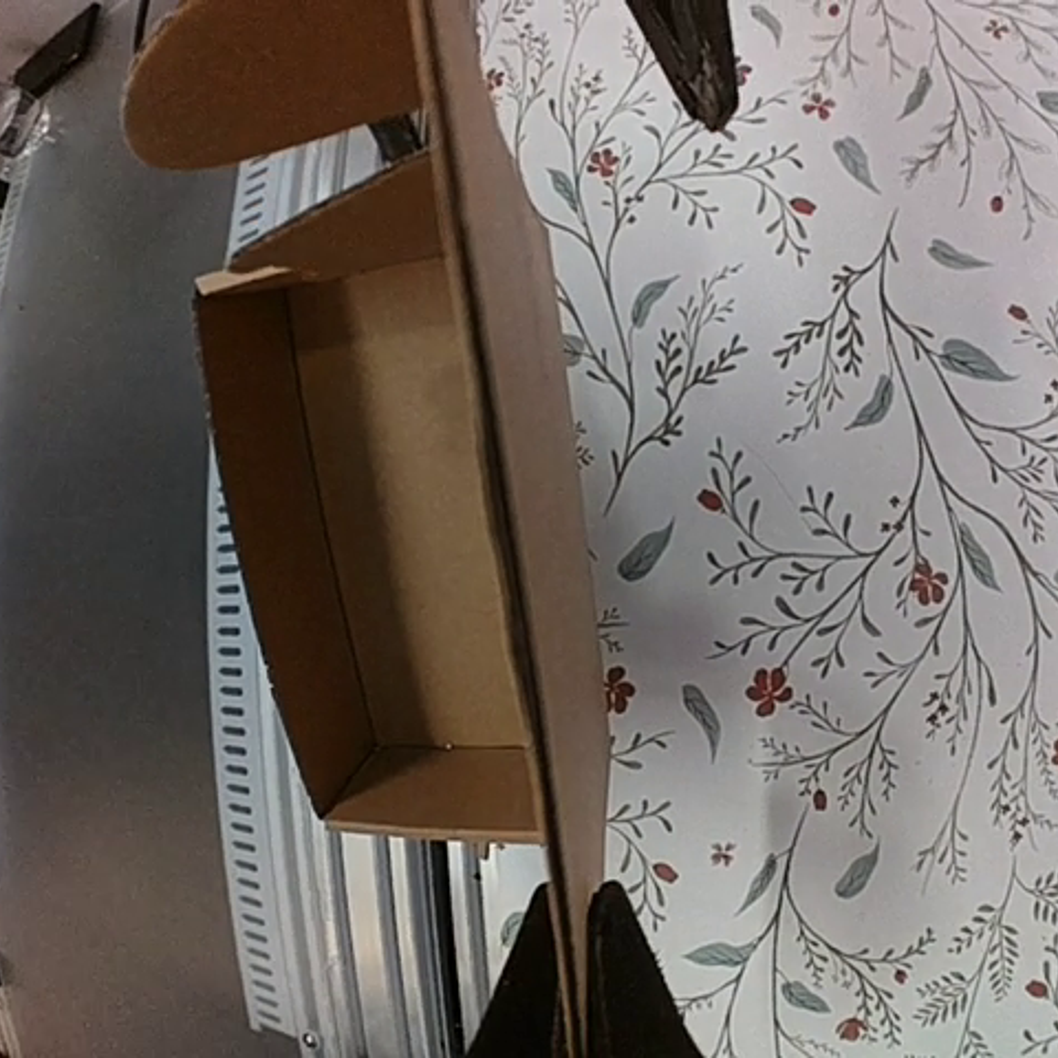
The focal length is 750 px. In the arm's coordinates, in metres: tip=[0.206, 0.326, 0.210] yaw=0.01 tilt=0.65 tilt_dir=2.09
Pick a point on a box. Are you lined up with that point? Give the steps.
Box: pixel (382, 340)
Spot straight below the gripper: (757, 716)
Gap right in the image ≈ -0.096 m
Gap up in the image ≈ 0.128 m
Image right, in the arm's axes = (cos(yaw), sin(yaw)) = (cos(0.01), sin(0.01)) = (1.000, 0.010)
Image up, in the arm's axes = (-sin(yaw), cos(yaw)) = (-0.010, 1.000)
Move = gap right × image right + gap up × image up = -0.096 × (1.000, 0.010) + 0.128 × (-0.010, 1.000) = (-0.097, 0.127) m
New position = tip + move = (0.206, 0.326) + (-0.097, 0.127) = (0.109, 0.453) m
Distance to move = √((-0.097)² + 0.127²) = 0.160 m
Lined up (within 0.02 m)? 0.160 ≥ 0.02, so no
